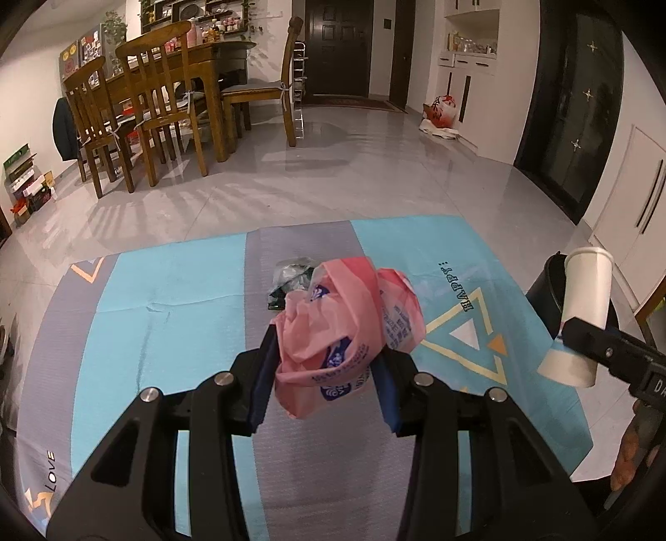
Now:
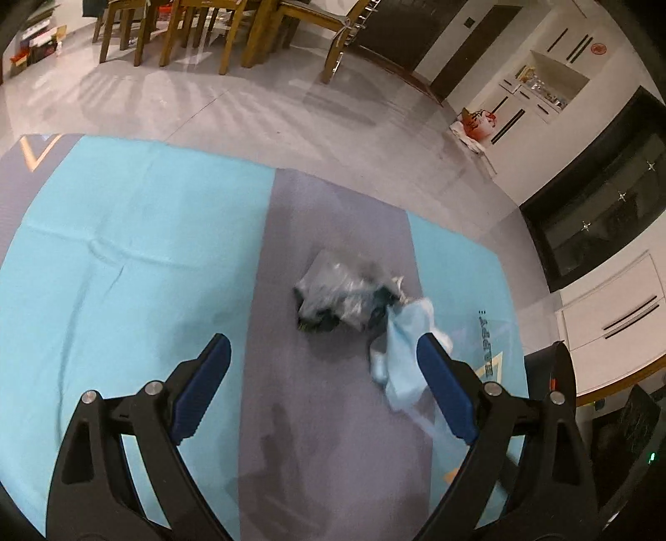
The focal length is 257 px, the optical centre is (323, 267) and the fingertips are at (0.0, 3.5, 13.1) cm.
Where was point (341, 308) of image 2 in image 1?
[291, 288]
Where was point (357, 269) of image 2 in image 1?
[290, 264]
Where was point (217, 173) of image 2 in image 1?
[213, 247]
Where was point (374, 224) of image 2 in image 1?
[324, 239]
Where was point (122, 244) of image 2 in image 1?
[167, 301]
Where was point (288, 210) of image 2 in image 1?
[258, 254]
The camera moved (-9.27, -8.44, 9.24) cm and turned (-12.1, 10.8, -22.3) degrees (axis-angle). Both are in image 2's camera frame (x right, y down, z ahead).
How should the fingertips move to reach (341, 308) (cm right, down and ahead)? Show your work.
Match in image 1: (291, 288)
Lens distortion: small
With the camera's turn undone = (291, 288) rotated by (12.1, -10.8, 22.3) degrees = (245, 210)
Shift in y = 210 − 308 = -98 px
Pixels from centre = 210 − 267 = -57 px
Depth = (focal length × move down − pixels from centre × move ahead) / shift = (257 × (-8.44) − (-57) × 9.24) / (-98) = (-2169.08 − (-526.68)) / (-98) = -1642.4 / (-98) = 16.8 cm
Right of the camera = (x − centre x) × depth / focal length = (341 − 323) × 16.8 / 257 = 1.2 cm
Down from the camera = (y − centre y) × depth / focal length = (308 − 267) × 16.8 / 257 = 2.7 cm
From the fingertips = (right, down, depth) − fingertips = (1.2, 2.7, 16.8) − (0.0, 3.5, 13.1) = (1.2, -0.8, 3.7) cm
Between the fingers? no
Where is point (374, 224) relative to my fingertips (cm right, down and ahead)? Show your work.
Match in image 1: (324, 239)
Lens distortion: small
With the camera's turn undone = (324, 239) rotated by (12.1, -10.8, 22.3) degrees = (297, 175)
Shift in x = 297 − 374 = -77 px
Pixels from centre = 297 − 323 = -26 px
Depth = (focal length × move right − pixels from centre × move ahead) / shift = (257 × (-9.27) − (-26) × 9.24) / (-77) = (-2382.39 − (-240.24)) / (-77) = -2142.15 / (-77) = 27.8 cm
Right of the camera = (x − centre x) × depth / focal length = (374 − 323) × 27.8 / 257 = 5.5 cm
Down from the camera = (y − centre y) × depth / focal length = (224 − 267) × 27.8 / 257 = -4.7 cm
From the fingertips = (right, down, depth) − fingertips = (5.5, -4.7, 27.8) − (0.0, 3.5, 13.1) = (5.5, -8.2, 14.7) cm
Between the fingers? no
